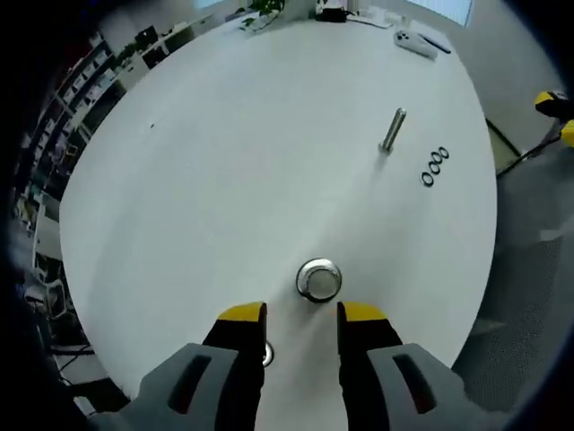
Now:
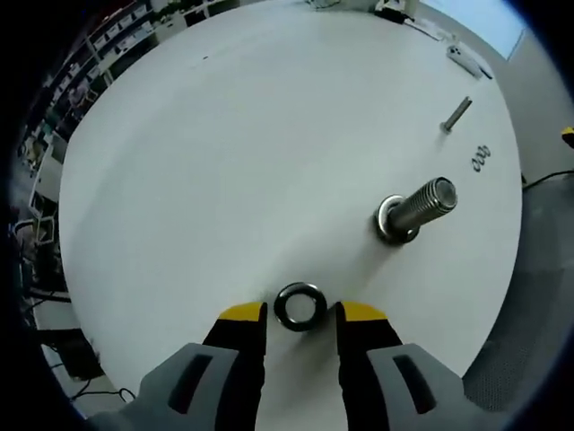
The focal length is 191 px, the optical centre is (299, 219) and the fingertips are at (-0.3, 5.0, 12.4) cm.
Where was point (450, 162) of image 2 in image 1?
[393, 188]
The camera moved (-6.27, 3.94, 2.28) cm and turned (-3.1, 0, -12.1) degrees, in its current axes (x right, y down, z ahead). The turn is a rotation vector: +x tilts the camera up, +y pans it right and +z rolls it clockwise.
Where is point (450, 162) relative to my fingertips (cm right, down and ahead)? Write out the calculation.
Same point in image 1: (393, 188)
Lens distortion: too large to triangulate
Estimated depth ~ 15.8 cm
Right of the camera ~ 17.1 cm
Down from the camera ~ -6.4 cm
Offset = (right, down, depth) - fingertips = (17.1, -6.4, 15.8) - (-0.3, 5.0, 12.4) = (17.4, -11.4, 3.4) cm
Would the fingertips close on that exact spot? no
